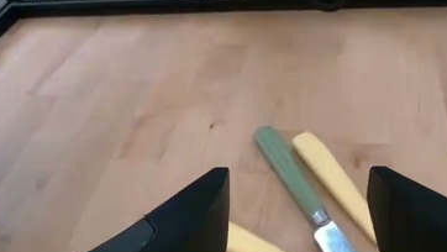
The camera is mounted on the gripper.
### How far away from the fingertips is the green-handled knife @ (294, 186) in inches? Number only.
7.4

